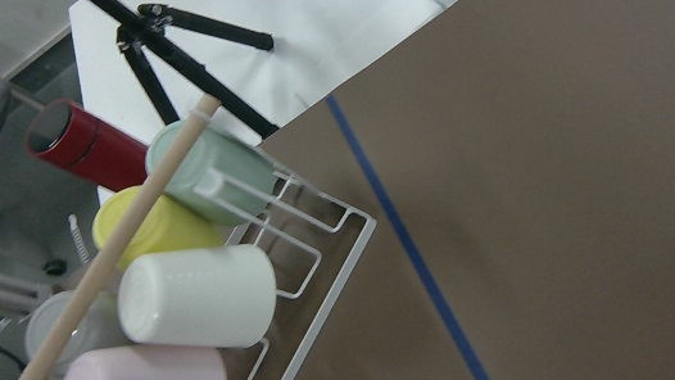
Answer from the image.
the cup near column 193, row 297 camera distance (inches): 15
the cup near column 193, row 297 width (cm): 6
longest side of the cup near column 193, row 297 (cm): 10
